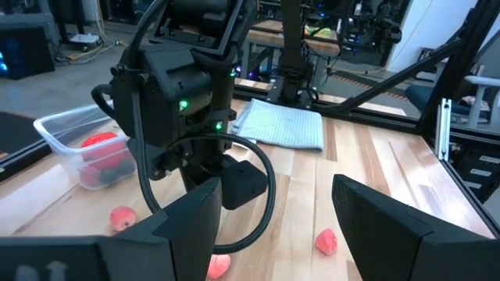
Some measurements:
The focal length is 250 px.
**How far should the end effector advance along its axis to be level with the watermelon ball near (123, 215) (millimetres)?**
165

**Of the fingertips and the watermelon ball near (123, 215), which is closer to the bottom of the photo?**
the watermelon ball near (123, 215)

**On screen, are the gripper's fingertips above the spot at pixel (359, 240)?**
yes

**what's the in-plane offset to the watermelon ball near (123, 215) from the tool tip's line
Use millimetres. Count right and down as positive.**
-170, 134

